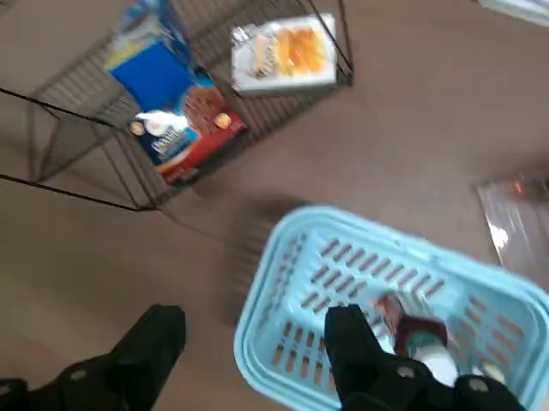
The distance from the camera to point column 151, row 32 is 0.294 m.
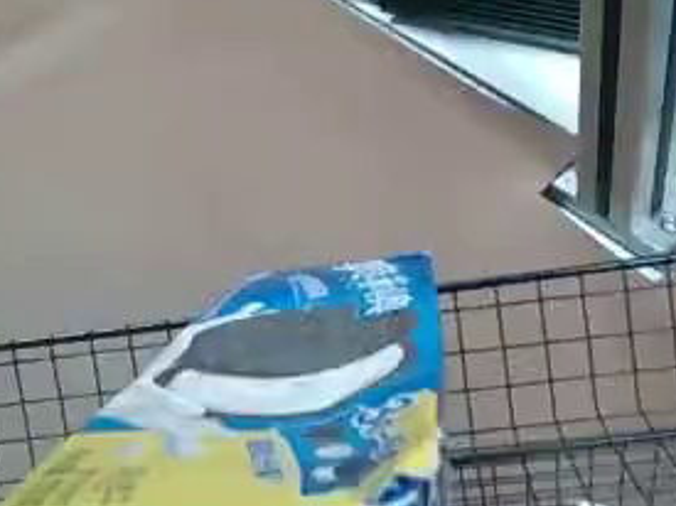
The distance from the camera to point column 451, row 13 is 0.645 m.
